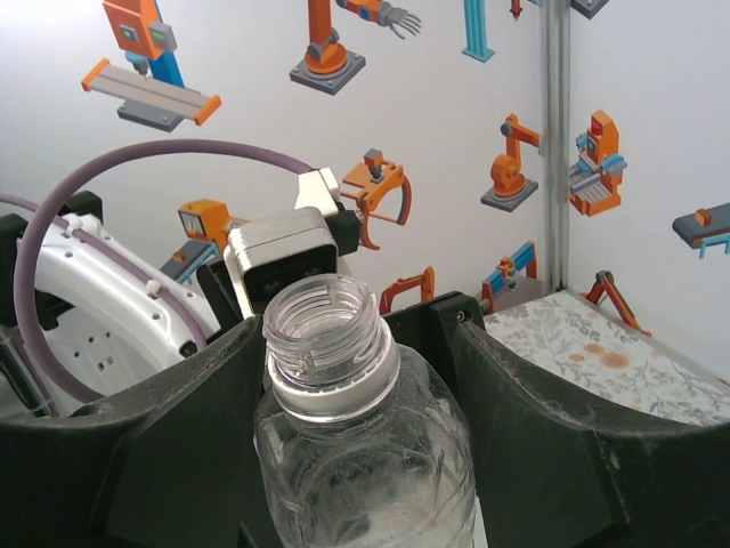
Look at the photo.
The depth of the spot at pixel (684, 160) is 63.4 cm.
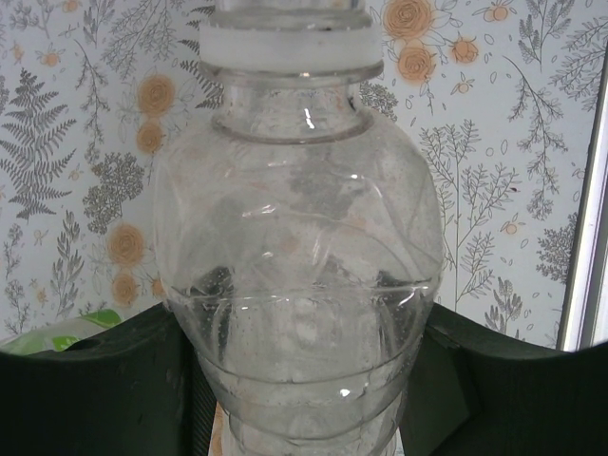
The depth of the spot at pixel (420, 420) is 9.4 cm.
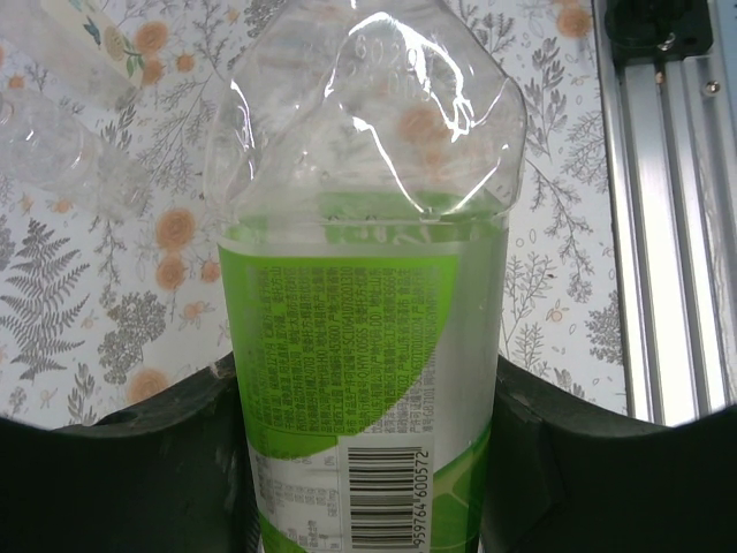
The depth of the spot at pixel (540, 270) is 34.7 cm.
